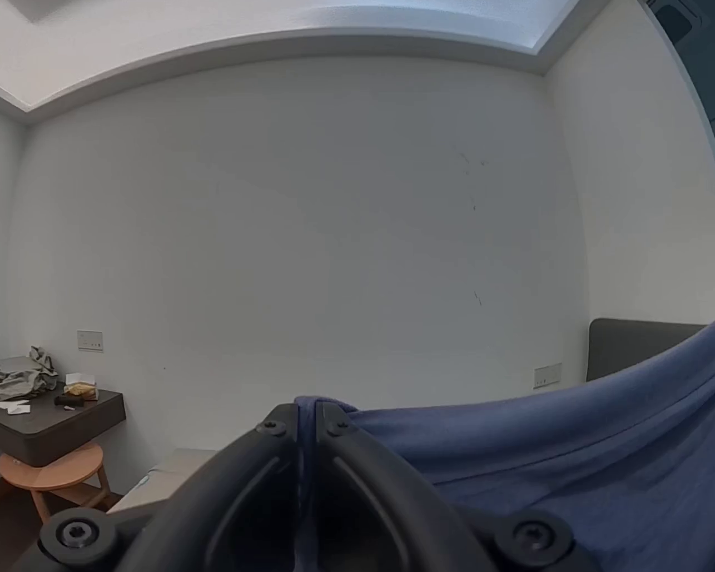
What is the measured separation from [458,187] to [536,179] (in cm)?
45.3

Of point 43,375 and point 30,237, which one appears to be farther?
point 30,237

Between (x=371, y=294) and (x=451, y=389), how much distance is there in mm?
538

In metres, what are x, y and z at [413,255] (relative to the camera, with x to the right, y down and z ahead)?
(0.233, -0.121, 1.289)

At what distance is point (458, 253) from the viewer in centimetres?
130.9

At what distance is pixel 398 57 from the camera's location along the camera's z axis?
131.2 cm

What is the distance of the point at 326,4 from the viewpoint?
1191mm

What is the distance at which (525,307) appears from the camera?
133.6 cm

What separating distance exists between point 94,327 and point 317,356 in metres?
1.091

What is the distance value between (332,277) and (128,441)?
129.0 centimetres

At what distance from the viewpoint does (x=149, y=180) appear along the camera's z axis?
3.881 ft

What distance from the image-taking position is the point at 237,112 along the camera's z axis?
4.035ft

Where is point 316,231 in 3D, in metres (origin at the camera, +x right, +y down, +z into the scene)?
(-0.165, -0.220, 1.252)

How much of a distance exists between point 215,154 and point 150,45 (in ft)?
2.695

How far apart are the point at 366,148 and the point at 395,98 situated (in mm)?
314

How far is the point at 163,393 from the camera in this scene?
3.859 ft

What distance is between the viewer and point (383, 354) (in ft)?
4.155

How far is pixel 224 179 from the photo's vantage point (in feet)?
4.000

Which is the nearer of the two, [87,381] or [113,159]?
[87,381]

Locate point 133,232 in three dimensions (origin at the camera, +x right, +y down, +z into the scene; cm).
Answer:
(-101.0, -23.8, 117.2)
